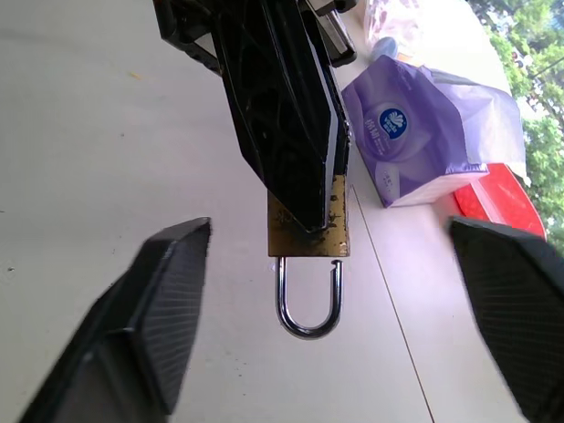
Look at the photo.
depth from camera for pixel (336, 109) 10.3 centimetres.
what depth is pixel (292, 46) at 9.4 centimetres.
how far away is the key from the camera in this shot Not visible.
Which is closest to the camera between pixel (416, 331) and the brass padlock? The brass padlock.
Point to a purple tissue pack. (423, 131)
